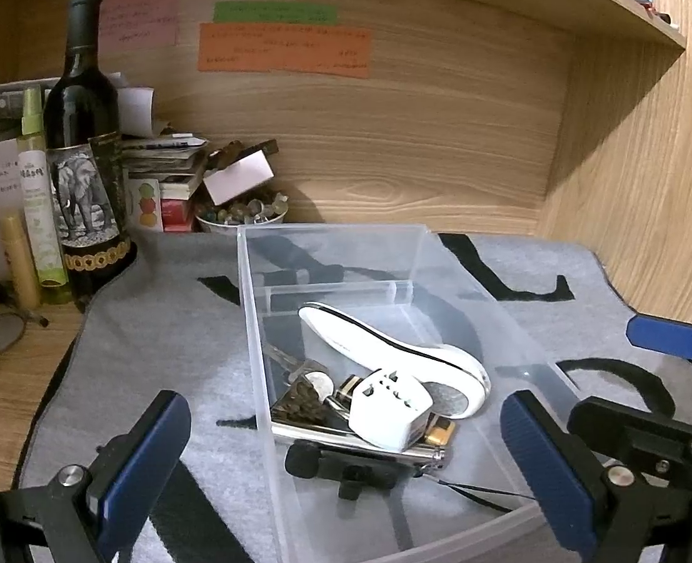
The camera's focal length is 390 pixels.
I want to know how far the surface at (459,69) is from the camera. (in cm) Answer in a sentence. Answer: Measured from the camera, the surface at (459,69) is 44.1 cm away.
For the surface at (540,45) and the surface at (651,218), how much farther from the camera is the first (cm)? Answer in a sentence. Answer: Along the optical axis, the surface at (540,45) is offset behind the surface at (651,218) by 7.5 cm.
Which is farther away in this picture, the surface at (596,29) or the surface at (155,519)? Answer in a sentence. Answer: Comparing how far the surface at (596,29) and the surface at (155,519) are from the camera, the farther is the surface at (596,29).
What's the distance to the surface at (151,238) from the camera position (cm)? Answer in a sentence. Answer: Along the camera's viewing axis, the surface at (151,238) is 35.1 cm out.
Is the camera more than 7 cm away from the surface at (372,534)? Write 1 for yes and 0 for no. Answer: 1
Compute the norm of the vector from the surface at (540,45) to the surface at (151,238). (in cm) Answer in a sentence. Answer: Going straight from the surface at (540,45) to the surface at (151,238) covers 57.3 cm.
